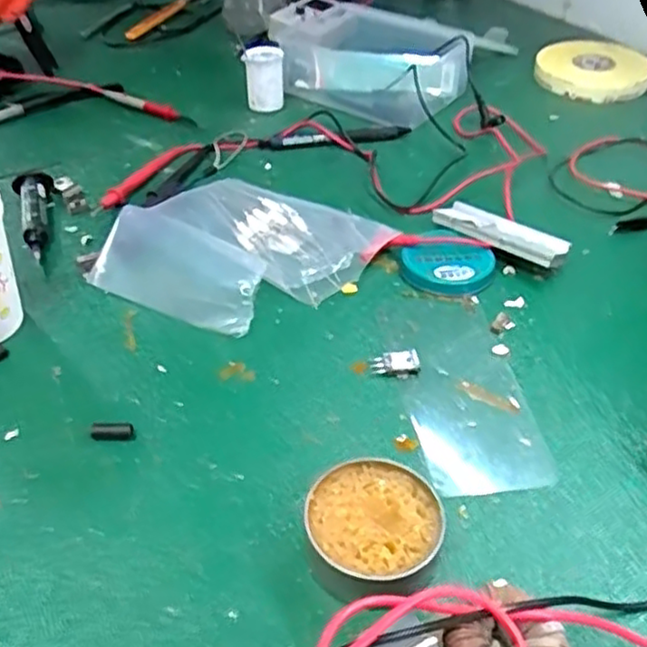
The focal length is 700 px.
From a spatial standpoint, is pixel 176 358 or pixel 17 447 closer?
pixel 17 447

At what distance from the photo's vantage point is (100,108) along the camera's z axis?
697mm

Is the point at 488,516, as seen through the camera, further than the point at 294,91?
No

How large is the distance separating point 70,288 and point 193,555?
234 mm

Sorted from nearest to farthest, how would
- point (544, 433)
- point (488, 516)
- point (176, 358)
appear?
point (488, 516) → point (544, 433) → point (176, 358)

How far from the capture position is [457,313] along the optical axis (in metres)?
0.469

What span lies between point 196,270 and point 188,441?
0.443ft

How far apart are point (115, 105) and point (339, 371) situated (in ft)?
1.388

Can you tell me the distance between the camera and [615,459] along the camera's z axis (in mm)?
382

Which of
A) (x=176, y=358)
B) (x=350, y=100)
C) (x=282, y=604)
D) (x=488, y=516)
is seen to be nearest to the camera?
(x=282, y=604)

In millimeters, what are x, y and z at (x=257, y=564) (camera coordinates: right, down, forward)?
(-32, 117, 332)

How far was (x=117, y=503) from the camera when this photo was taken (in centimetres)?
35.3

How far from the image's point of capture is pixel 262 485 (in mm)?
366

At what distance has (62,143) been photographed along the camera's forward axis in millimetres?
655

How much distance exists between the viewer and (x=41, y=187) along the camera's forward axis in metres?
0.552

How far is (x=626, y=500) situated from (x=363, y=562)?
0.487ft

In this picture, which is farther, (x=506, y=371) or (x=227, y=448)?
(x=506, y=371)

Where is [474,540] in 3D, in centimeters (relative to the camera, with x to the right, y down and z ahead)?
(7.4, 10.7, 34.5)

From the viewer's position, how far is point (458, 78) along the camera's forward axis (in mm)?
702

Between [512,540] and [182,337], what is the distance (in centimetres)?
23.2

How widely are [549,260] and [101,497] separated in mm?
325

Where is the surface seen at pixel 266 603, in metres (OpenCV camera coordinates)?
(-0.026, 0.129, 0.318)

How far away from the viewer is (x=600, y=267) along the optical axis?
0.509m
